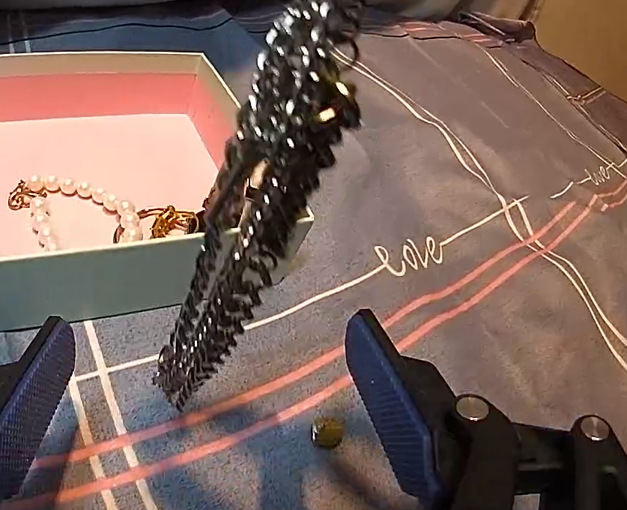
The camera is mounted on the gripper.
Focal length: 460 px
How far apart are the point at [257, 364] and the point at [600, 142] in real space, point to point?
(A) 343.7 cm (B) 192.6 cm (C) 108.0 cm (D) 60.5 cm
D
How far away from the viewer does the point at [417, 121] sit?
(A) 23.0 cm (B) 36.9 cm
B
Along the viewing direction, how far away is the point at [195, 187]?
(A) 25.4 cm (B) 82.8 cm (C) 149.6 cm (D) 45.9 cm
A
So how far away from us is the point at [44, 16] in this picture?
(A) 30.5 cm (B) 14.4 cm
A
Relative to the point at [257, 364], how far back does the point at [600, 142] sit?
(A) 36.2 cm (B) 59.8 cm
A
